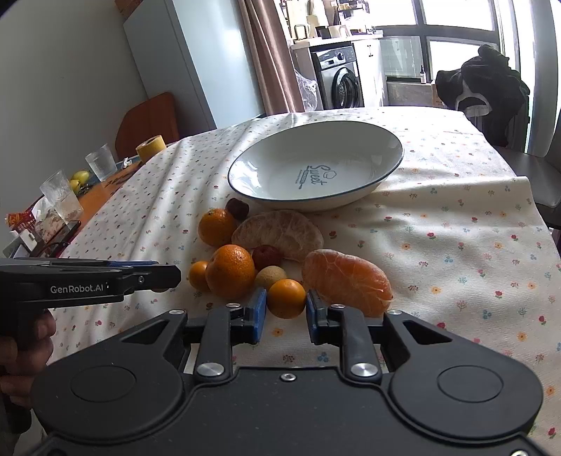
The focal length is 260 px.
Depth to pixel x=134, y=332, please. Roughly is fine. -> Roughly 7 cm.
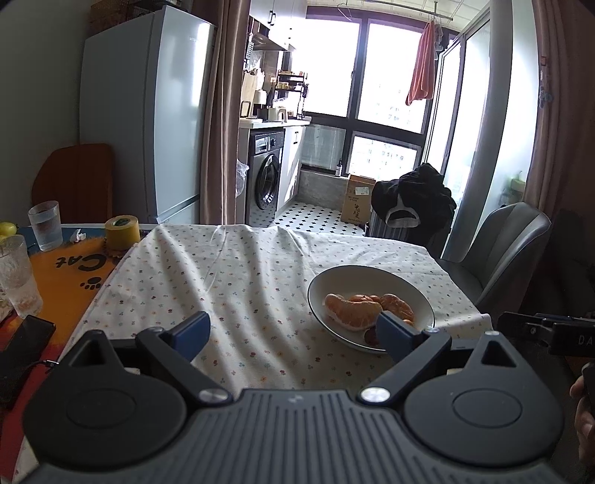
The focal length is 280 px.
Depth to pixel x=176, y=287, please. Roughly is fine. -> Roughly 43 cm.
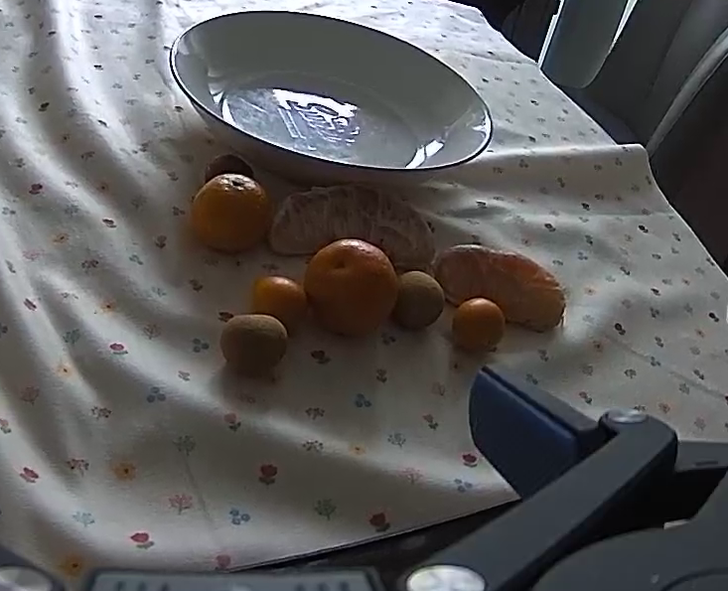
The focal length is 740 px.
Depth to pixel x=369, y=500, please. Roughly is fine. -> Roughly 28 cm.
